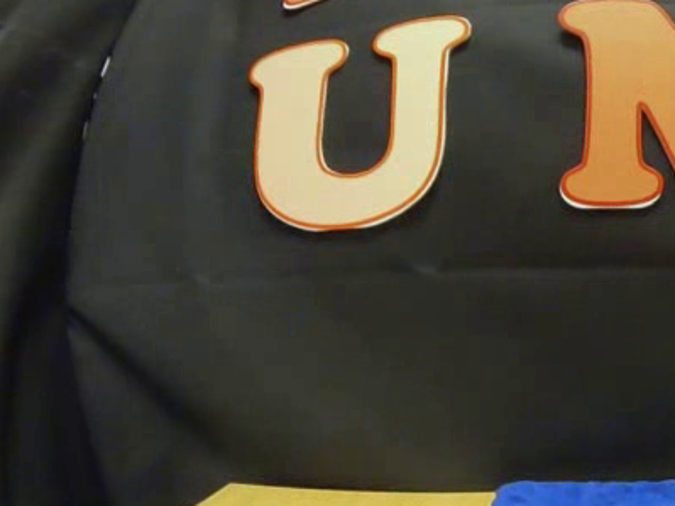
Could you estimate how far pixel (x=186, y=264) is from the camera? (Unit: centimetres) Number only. 63.5
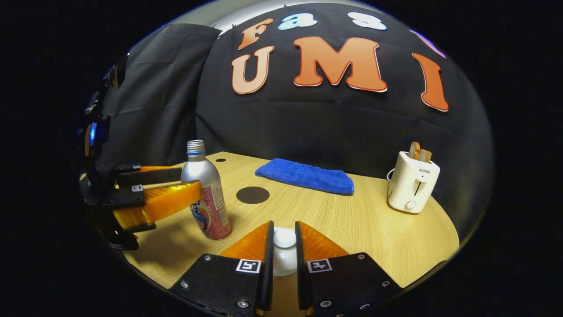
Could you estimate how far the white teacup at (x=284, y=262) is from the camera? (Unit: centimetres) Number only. 8.7
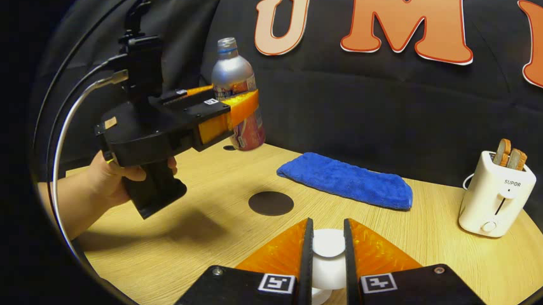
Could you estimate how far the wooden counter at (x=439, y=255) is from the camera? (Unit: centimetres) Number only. 20.4
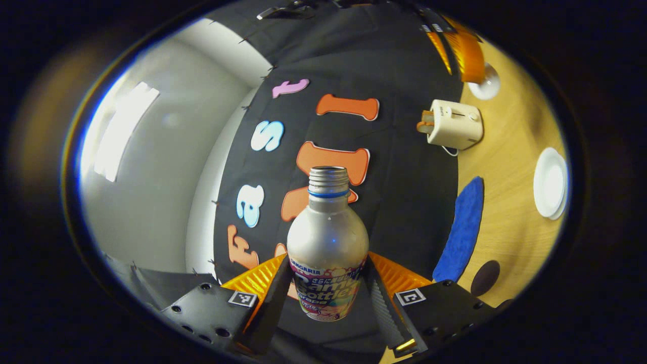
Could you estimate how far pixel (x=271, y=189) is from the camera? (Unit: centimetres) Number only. 68.2
